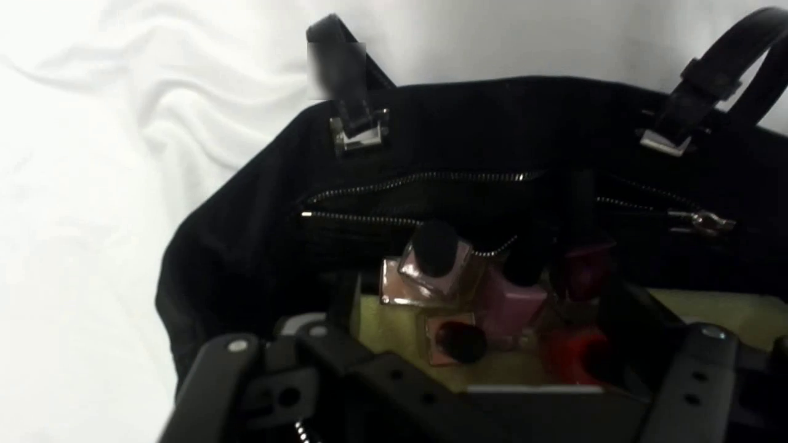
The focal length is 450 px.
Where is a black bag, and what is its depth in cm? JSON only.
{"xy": [458, 151], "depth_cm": 20.6}
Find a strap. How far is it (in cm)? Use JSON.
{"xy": [348, 69], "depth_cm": 18.6}
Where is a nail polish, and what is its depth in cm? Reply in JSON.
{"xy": [436, 256], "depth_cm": 16.8}
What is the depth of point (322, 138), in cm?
19.4
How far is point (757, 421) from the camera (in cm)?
11.4
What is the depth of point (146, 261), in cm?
31.8
